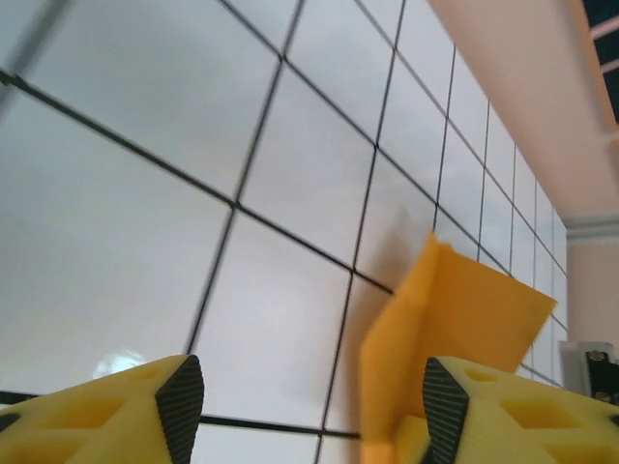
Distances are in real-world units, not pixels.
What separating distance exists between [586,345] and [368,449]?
138 mm

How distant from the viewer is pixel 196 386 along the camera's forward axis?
0.301 ft

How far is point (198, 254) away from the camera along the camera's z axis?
0.178 metres

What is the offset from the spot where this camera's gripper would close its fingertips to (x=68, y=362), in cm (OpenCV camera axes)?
(-8.8, 1.2, 4.3)

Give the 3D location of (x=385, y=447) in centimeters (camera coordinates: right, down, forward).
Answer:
(5.1, 13.9, 24.7)

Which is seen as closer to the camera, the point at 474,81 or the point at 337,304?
the point at 337,304

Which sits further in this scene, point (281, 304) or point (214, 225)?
point (281, 304)

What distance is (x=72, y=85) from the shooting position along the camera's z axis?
0.146 meters

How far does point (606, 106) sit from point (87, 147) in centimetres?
58.2

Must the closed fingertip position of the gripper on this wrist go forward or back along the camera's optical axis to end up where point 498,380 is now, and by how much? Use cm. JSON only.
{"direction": "back", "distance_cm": 1.8}

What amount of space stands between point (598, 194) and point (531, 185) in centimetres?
15.6

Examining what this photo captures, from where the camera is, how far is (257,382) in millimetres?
194

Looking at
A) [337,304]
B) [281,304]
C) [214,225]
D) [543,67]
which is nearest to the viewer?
[214,225]

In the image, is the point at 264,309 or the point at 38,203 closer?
the point at 38,203

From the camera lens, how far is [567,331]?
665mm

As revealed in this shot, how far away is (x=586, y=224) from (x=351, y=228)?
0.675m

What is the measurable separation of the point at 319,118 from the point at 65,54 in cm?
14.3

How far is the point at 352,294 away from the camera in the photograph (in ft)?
0.833

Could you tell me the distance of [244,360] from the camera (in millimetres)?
190

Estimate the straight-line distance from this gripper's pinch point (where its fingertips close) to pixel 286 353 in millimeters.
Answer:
121

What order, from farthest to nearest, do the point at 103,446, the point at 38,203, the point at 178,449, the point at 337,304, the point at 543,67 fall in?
the point at 543,67 → the point at 337,304 → the point at 38,203 → the point at 178,449 → the point at 103,446

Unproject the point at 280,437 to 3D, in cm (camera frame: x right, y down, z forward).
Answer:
(-1.4, 10.8, 20.2)

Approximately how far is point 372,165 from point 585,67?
0.337 metres

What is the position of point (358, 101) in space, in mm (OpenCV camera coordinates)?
(37, -97, 280)

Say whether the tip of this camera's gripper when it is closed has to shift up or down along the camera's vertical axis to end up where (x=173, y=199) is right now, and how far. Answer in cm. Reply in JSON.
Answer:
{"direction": "up", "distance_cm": 5.0}

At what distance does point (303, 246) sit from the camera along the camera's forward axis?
227mm

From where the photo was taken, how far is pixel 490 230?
1.466 ft
